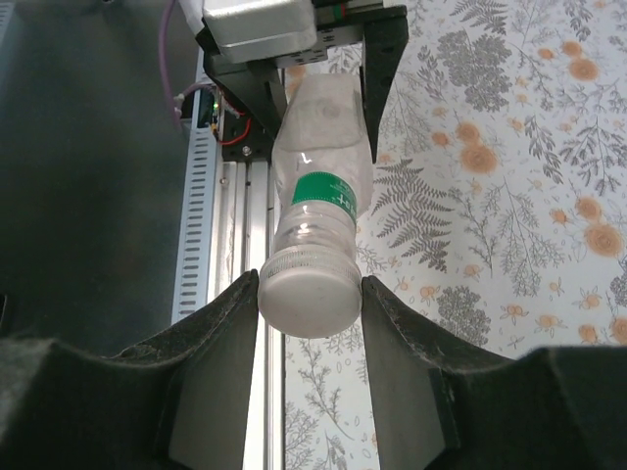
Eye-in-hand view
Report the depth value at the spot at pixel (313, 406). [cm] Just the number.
40.5
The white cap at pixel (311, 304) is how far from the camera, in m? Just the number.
0.141
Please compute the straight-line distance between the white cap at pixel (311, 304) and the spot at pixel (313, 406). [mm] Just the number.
308
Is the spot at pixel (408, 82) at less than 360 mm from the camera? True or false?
False.
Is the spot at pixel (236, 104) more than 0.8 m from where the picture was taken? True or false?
False.
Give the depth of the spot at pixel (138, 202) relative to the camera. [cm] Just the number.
51.0
